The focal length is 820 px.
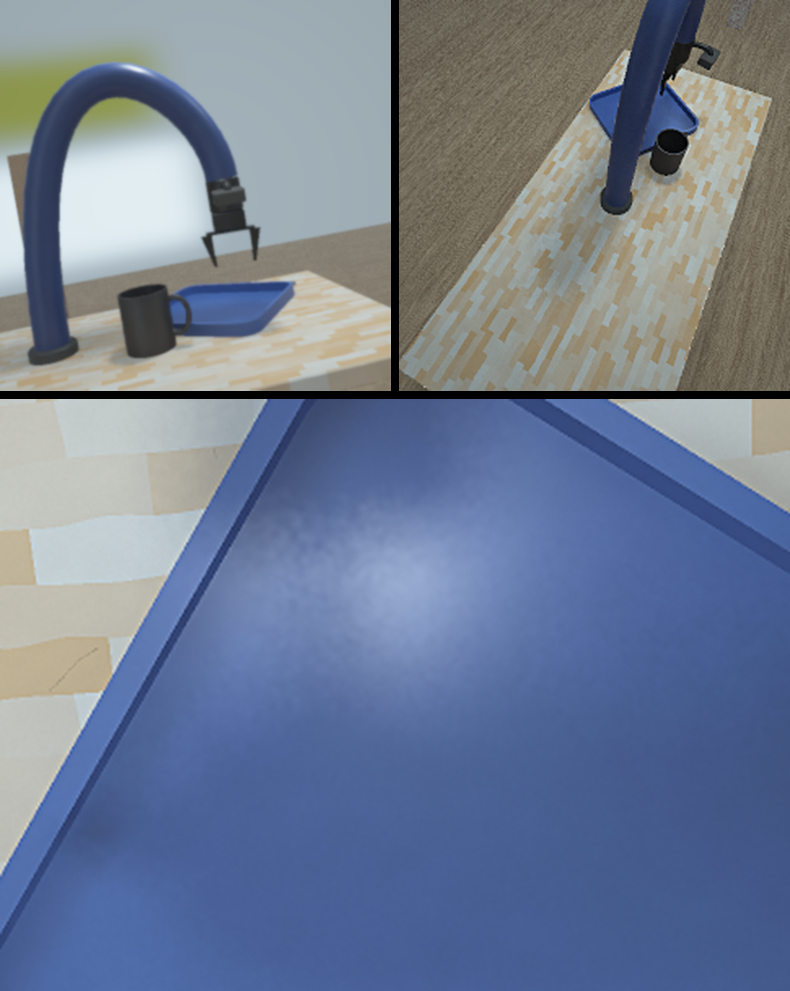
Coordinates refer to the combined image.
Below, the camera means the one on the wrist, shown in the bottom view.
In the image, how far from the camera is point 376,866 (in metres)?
0.236

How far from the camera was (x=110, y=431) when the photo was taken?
20.8 centimetres

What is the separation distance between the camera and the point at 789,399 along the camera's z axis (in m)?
0.217

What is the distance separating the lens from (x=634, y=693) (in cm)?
22.9

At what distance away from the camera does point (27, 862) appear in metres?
0.209

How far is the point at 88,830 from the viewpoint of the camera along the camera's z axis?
229mm

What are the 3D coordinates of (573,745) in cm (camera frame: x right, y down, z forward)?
(4.9, 1.4, 23.2)

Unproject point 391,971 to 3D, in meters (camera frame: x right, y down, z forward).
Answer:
(-0.001, 0.080, 0.244)

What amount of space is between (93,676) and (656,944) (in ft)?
0.584

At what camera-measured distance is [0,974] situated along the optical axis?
0.779 feet

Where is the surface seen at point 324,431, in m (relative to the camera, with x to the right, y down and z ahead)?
(-0.018, -0.069, 0.209)

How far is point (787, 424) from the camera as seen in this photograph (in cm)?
21.9

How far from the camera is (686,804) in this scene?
0.778 feet
